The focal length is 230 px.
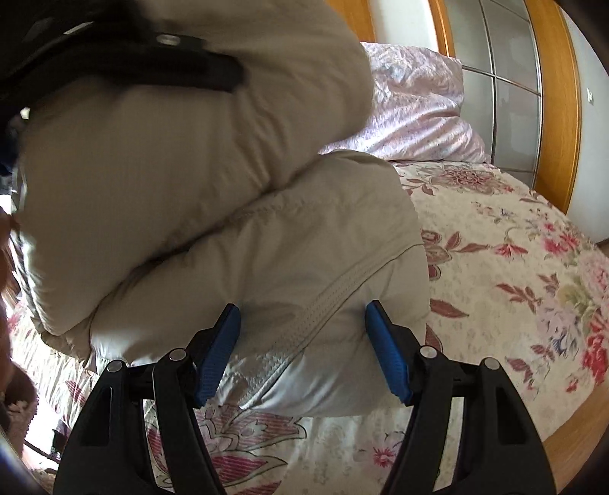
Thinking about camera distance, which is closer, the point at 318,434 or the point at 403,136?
the point at 318,434

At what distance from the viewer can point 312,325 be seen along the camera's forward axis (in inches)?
3.73

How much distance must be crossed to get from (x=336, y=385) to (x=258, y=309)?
0.159ft

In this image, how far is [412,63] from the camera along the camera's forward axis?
372 millimetres

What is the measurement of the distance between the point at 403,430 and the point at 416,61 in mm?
640

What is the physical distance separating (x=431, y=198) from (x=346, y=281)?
26.3 cm

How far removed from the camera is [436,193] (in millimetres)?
304

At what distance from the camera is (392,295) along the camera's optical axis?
103mm

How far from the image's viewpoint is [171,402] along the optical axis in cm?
4.4

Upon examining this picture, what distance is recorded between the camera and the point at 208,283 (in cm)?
9.9

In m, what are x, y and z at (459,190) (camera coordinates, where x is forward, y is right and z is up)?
(0.307, 0.252, 0.092)

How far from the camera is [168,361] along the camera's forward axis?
59mm

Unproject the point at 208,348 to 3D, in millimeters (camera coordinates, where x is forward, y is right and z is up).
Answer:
(69, -33, -35)

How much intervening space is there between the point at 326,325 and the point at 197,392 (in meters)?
0.058

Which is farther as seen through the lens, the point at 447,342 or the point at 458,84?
the point at 458,84

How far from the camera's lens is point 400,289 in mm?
105

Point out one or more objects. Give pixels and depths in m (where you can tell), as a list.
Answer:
- floral bedspread (514, 266)
- zipper (323, 308): 0.097 m

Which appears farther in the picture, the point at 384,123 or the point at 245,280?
the point at 384,123
